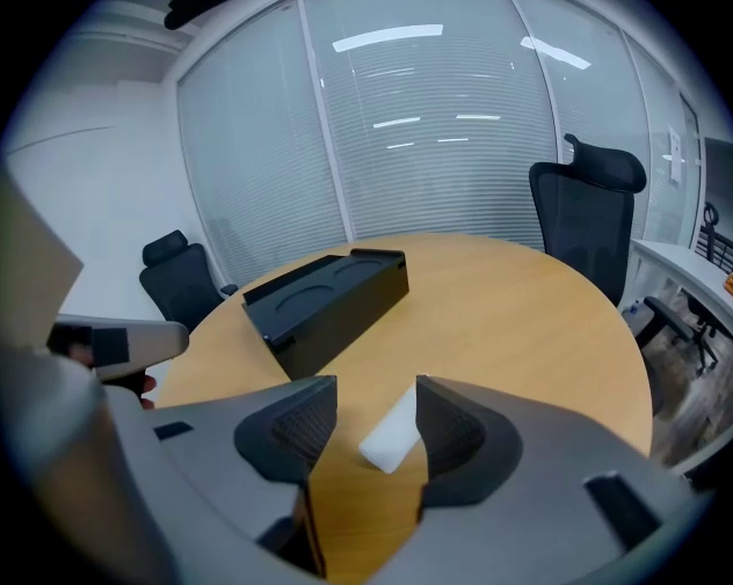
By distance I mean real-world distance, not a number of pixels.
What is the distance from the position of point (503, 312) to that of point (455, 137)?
2.475 ft

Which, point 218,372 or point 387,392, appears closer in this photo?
point 387,392

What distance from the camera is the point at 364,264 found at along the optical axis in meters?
0.28

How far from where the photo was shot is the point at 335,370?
0.19 metres

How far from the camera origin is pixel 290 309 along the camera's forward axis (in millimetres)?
196

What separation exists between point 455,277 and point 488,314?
4.94 inches

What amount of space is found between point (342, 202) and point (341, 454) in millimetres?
832

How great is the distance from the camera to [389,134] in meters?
0.57

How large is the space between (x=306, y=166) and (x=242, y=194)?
0.43 meters

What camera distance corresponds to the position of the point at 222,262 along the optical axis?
107.0 centimetres

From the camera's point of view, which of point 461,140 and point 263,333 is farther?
point 461,140

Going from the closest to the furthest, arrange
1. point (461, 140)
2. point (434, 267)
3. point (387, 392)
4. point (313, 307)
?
1. point (387, 392)
2. point (313, 307)
3. point (434, 267)
4. point (461, 140)

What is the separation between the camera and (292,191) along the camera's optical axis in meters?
0.76

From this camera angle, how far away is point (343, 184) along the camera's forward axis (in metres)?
0.71

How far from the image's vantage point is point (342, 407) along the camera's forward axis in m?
0.15

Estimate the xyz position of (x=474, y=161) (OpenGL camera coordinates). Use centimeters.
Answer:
(45.0, 55.1, -55.8)

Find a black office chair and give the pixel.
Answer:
[588,217]

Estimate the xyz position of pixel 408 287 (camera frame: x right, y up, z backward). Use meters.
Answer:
(0.075, 0.008, -0.305)
